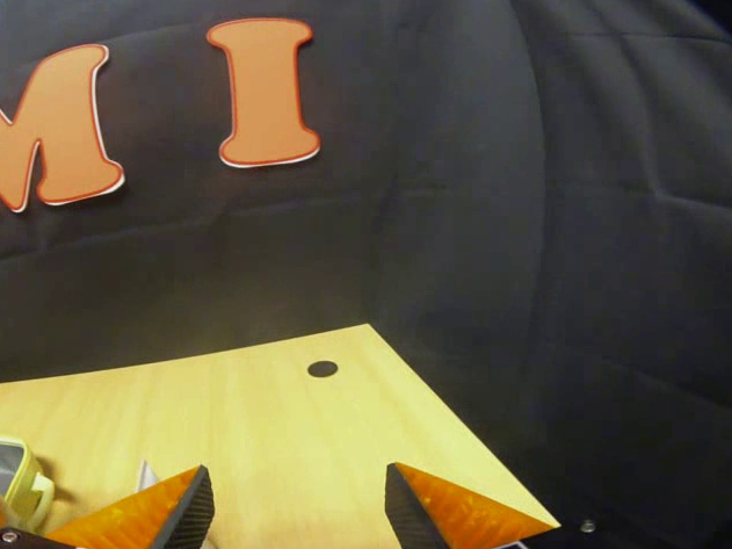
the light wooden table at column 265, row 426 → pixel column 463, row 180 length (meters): 0.617
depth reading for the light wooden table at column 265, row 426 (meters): 0.475
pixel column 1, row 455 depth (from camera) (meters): 0.277
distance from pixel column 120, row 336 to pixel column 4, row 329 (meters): 0.258
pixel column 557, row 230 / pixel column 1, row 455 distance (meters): 1.071
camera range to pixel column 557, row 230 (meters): 0.670
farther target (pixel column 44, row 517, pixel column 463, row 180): pixel column 463, row 180
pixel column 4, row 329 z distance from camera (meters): 0.446
